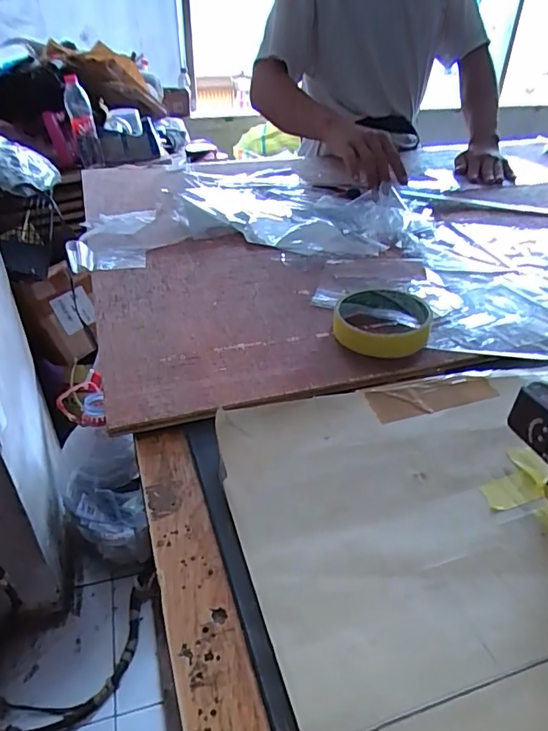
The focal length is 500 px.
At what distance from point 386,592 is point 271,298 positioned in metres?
0.309

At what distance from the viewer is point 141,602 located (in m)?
1.149

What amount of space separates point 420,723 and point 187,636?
0.108 metres

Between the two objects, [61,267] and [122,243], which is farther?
[61,267]

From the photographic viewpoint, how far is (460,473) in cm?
31.9

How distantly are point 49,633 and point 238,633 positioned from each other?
1078 mm

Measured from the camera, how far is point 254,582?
0.842 feet

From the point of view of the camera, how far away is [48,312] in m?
1.209

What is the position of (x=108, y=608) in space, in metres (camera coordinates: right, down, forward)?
(-0.382, 0.561, 1.151)

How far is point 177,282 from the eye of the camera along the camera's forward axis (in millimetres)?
525

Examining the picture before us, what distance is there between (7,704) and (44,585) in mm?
214

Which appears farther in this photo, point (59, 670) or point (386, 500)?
point (59, 670)

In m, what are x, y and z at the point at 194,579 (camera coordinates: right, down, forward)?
(-0.042, 0.113, 0.263)

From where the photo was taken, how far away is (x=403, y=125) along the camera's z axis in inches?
40.77

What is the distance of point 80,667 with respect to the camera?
1047 millimetres

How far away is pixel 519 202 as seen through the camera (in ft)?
2.573

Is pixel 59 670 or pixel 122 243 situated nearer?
pixel 122 243

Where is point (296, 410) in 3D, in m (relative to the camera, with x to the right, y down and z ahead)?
(0.016, 0.031, 0.346)

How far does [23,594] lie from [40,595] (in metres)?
0.035

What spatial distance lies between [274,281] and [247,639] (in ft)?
1.210

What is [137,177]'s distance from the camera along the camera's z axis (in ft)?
2.914

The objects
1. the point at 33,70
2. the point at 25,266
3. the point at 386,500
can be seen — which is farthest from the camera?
the point at 33,70

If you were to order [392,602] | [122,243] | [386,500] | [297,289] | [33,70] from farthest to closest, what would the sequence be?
[33,70] > [122,243] > [297,289] > [386,500] > [392,602]
